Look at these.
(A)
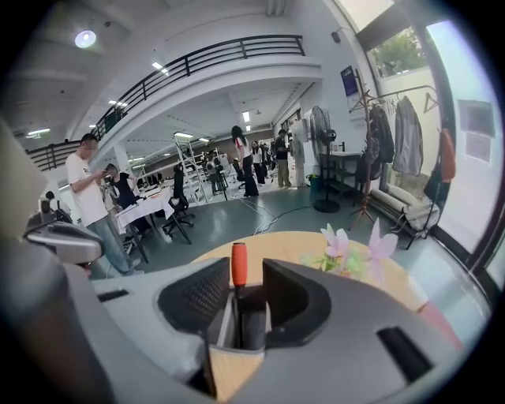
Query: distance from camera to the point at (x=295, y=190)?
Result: Approximately 2.60 metres
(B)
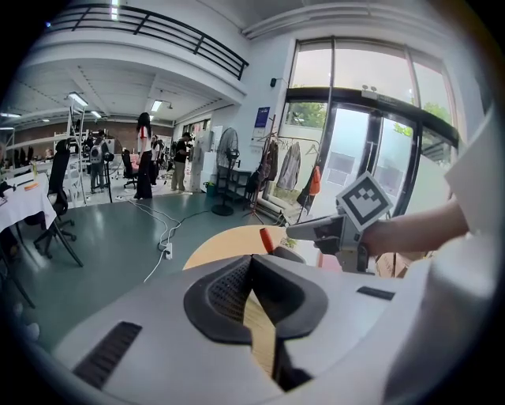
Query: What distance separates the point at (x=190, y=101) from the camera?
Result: Approximately 2.91 metres
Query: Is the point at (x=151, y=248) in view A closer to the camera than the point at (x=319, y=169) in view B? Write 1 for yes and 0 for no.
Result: 1
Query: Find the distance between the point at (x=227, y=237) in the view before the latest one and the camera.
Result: Approximately 1.53 metres
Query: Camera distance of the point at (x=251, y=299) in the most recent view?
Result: Approximately 0.23 metres
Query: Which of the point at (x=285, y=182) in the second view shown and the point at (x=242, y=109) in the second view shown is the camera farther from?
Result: The point at (x=242, y=109) in the second view shown
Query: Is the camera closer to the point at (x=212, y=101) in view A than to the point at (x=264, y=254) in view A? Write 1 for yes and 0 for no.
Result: 0
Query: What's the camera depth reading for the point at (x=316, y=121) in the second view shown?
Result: Approximately 1.85 metres
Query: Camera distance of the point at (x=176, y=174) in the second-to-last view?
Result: Approximately 1.86 metres
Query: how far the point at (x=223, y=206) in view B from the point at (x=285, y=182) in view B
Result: Approximately 1.25 metres
